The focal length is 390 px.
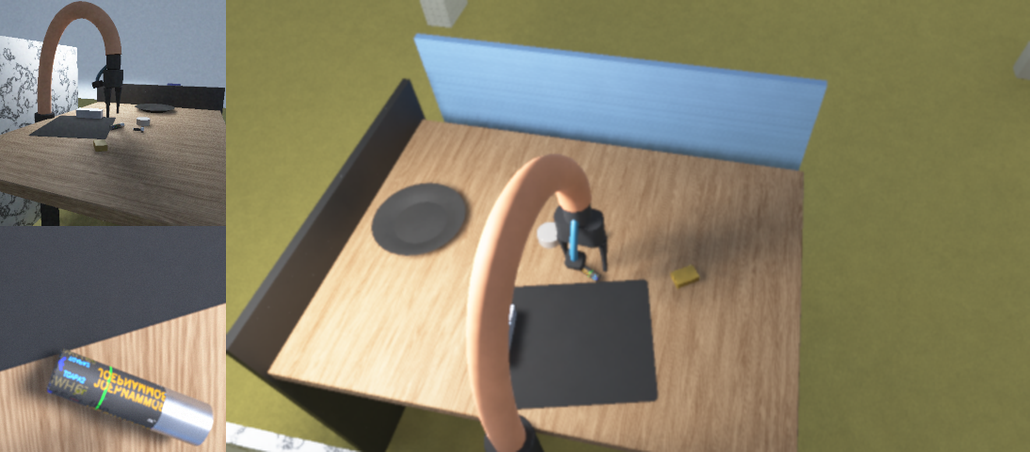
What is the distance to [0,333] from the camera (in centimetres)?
15.8

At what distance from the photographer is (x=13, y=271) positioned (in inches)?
5.93

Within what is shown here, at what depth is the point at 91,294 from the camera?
155 mm

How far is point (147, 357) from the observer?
165 mm
